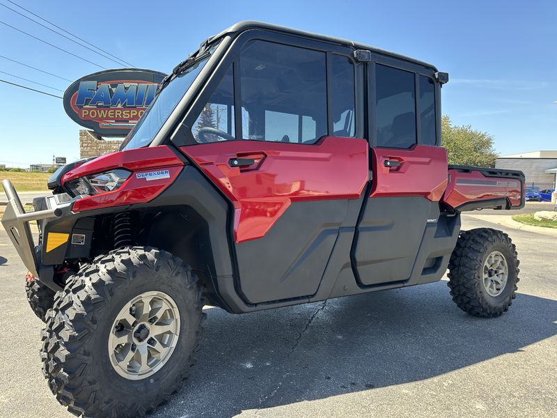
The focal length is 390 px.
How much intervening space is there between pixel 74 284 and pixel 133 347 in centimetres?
52

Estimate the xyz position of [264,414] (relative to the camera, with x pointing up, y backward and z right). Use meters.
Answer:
(-1.22, -2.35, -0.08)

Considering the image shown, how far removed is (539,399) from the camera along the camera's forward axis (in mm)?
2574

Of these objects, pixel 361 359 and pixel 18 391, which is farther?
pixel 361 359

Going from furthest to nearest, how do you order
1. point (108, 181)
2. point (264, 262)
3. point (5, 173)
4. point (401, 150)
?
1. point (5, 173)
2. point (401, 150)
3. point (264, 262)
4. point (108, 181)

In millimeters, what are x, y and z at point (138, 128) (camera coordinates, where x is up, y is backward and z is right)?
(669, -3281, -1162)

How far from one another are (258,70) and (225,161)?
77 cm

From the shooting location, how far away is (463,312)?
4.47 metres

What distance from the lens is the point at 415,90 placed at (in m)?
3.70

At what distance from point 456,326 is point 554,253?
247 inches

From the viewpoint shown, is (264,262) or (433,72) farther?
(433,72)

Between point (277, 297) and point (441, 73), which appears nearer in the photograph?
point (277, 297)

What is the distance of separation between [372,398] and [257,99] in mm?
2169

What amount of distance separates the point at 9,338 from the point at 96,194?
82.8 inches

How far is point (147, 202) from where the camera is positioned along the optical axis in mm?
2361

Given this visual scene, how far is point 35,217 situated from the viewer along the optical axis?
2.36 m

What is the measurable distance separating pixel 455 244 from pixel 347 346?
1.61 meters

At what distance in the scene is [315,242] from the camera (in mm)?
2949

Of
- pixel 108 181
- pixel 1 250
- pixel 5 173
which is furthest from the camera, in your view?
pixel 5 173

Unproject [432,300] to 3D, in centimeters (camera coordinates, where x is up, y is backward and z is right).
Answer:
(-115, -493, 192)

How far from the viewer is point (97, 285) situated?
2217 millimetres

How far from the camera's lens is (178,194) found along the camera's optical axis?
2424 mm

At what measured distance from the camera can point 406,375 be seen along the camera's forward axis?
288 cm
